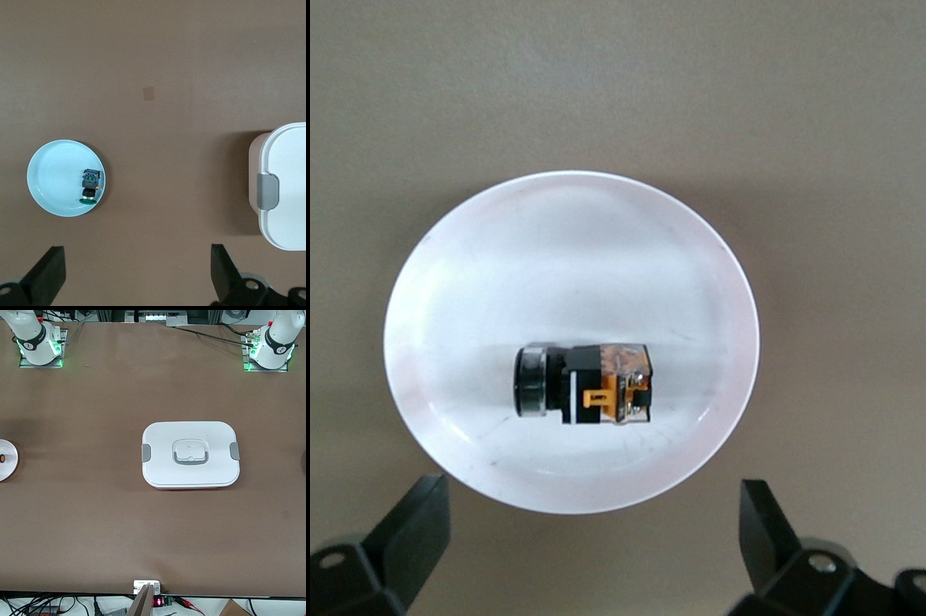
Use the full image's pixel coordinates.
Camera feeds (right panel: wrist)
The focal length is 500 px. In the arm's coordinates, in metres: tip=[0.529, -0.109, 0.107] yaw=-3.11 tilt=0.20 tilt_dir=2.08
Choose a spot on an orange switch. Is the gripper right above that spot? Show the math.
Orange switch: pixel (586, 381)
Where the gripper would land: (591, 389)
Gap right in the image ≈ -0.003 m
Gap up in the image ≈ 0.004 m
Image right, in the arm's axes = (cos(yaw), sin(yaw)) = (cos(-3.11), sin(-3.11)) = (-1.000, -0.032)
Image up, in the arm's axes = (-sin(yaw), cos(yaw)) = (0.032, -1.000)
Move = gap right · image right + gap up · image up = -0.003 · (-1.000, -0.032) + 0.004 · (0.032, -1.000) = (0.003, -0.004) m
Goal = tip + move = (0.529, -0.109) + (0.003, -0.004) = (0.532, -0.113) m
Distance to move = √(0.003² + (-0.004)²) = 0.005 m
Lined up (within 0.02 m)? 0.005 < 0.02, so yes
